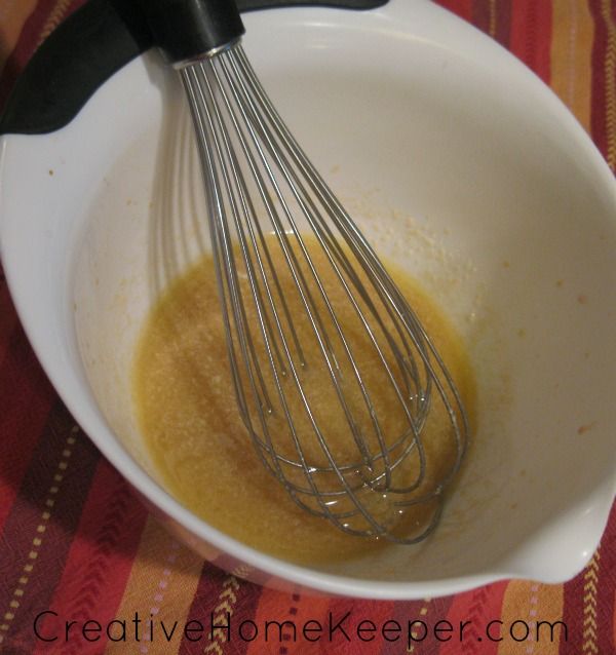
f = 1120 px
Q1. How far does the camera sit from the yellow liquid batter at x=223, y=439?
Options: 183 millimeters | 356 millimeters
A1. 356 millimeters

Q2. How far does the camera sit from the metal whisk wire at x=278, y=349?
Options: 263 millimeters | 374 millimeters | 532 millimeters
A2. 374 millimeters

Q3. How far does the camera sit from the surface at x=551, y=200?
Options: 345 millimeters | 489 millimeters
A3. 345 millimeters

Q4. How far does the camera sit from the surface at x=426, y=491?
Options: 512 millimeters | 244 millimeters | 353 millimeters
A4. 353 millimeters

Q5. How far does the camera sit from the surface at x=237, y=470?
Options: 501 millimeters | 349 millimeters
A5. 349 millimeters

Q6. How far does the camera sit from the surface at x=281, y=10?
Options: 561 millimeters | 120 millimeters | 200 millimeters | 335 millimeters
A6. 335 millimeters

